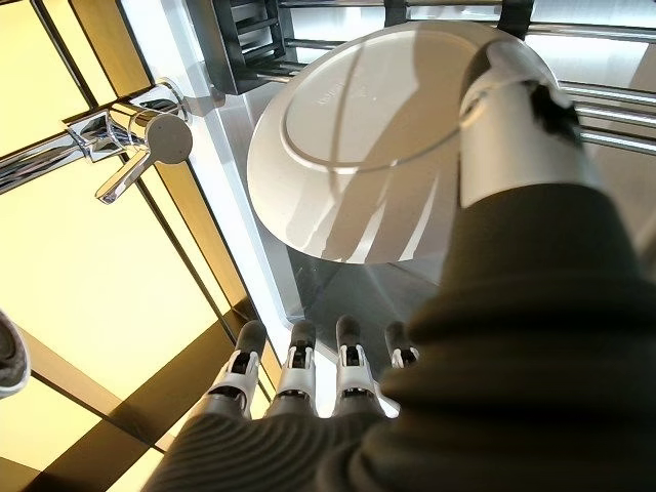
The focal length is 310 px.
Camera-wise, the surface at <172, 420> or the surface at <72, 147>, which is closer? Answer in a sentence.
That's the surface at <72, 147>.
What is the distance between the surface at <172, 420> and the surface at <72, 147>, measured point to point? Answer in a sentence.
It comes to 464 mm.
